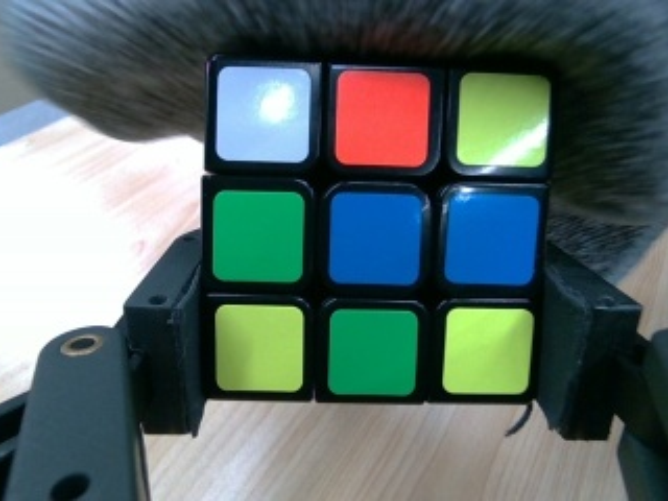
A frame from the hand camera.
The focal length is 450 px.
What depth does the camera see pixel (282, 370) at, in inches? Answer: approx. 3.4 in
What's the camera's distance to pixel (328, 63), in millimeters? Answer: approx. 79 mm
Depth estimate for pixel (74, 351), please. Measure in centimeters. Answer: approx. 6.8 cm
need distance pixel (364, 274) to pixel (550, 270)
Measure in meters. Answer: approx. 0.035 m
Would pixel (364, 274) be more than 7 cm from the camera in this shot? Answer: yes
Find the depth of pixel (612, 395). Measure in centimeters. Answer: approx. 7.7 cm
